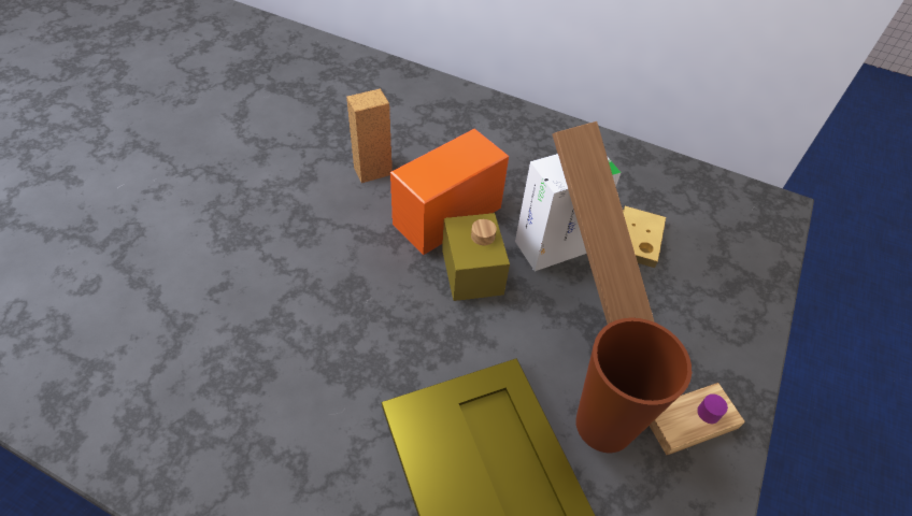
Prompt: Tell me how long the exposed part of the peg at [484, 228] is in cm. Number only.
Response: 1

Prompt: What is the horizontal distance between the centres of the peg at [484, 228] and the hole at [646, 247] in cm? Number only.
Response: 17

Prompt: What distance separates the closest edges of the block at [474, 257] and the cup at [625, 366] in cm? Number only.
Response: 12

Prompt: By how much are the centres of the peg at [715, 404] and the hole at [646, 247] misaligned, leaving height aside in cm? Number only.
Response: 18

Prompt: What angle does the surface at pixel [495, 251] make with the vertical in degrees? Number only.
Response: 90

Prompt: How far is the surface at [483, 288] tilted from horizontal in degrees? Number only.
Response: 90

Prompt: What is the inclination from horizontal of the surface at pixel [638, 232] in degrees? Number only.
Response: 1

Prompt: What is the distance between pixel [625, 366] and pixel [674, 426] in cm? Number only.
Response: 7

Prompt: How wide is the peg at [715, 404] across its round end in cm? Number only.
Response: 2

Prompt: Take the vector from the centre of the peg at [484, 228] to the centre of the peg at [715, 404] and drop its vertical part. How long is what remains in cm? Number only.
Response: 25

